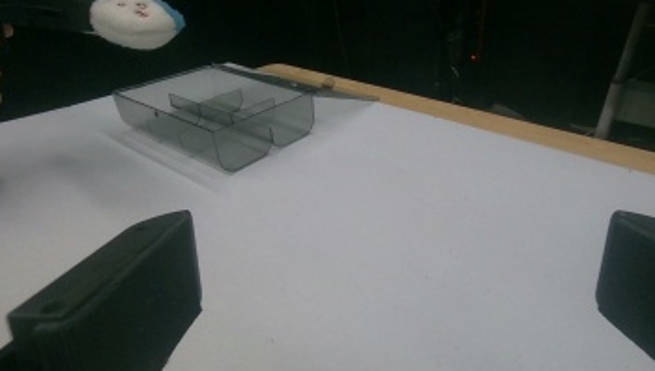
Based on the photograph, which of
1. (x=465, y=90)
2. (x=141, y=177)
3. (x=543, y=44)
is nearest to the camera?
(x=141, y=177)

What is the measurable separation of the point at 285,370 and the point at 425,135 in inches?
11.73

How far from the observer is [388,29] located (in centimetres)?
166.7

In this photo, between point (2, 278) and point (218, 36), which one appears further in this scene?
point (218, 36)

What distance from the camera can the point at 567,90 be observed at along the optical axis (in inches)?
67.56

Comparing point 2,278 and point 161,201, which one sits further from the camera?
point 161,201

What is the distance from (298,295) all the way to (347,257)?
4.4cm

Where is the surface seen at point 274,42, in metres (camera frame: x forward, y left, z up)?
(1.326, 0.169, 0.458)

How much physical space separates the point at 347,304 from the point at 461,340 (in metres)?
0.066

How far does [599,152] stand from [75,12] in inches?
19.22

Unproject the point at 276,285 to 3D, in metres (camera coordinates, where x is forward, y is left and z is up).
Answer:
(0.251, 0.031, -0.062)

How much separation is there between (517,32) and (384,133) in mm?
1760

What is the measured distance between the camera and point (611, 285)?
0.267 feet

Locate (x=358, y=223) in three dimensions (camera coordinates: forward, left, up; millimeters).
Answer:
(301, -23, -29)

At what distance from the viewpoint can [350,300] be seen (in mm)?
237

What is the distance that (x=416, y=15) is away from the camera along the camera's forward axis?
1688 mm

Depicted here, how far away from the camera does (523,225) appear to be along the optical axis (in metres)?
0.289

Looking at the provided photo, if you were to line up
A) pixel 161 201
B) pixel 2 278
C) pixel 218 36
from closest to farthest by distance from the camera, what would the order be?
1. pixel 2 278
2. pixel 161 201
3. pixel 218 36

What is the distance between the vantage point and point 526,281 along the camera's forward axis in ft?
0.790

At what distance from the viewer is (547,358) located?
7.70 inches

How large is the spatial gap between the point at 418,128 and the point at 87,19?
31.7 cm

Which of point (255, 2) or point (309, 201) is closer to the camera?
point (309, 201)

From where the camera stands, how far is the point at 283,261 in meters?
0.270
